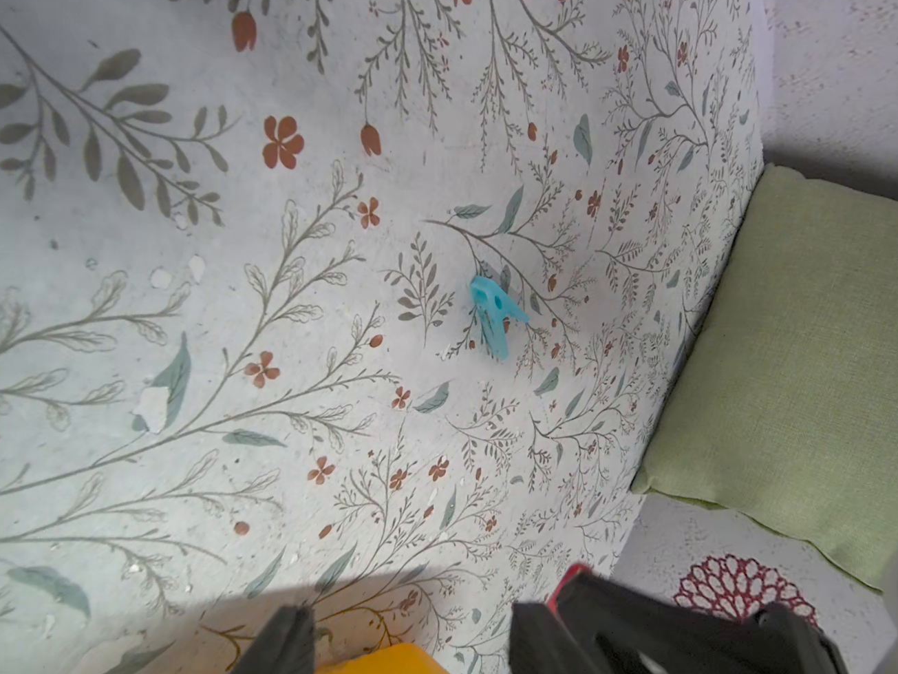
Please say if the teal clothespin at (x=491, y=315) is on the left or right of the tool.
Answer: right
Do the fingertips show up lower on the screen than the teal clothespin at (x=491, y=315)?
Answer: yes
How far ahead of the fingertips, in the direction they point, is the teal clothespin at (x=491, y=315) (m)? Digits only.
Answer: 0.188
